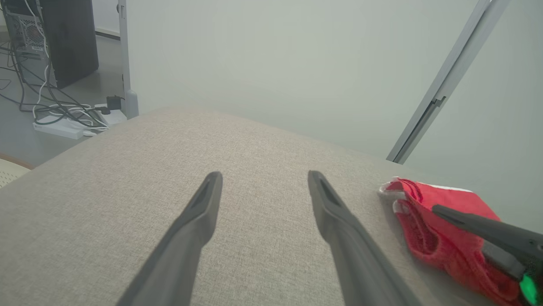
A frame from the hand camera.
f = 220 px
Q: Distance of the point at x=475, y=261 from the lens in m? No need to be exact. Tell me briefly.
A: It's roughly 0.20 metres from the lens.
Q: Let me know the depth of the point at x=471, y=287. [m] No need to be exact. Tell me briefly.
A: It's 0.21 metres away.
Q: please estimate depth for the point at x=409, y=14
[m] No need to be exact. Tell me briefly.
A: Its depth is about 0.56 metres.
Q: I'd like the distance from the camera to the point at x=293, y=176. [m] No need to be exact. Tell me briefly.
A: The depth is 0.31 metres.
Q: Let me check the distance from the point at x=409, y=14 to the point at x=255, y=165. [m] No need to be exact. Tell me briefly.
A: They're about 0.60 metres apart.
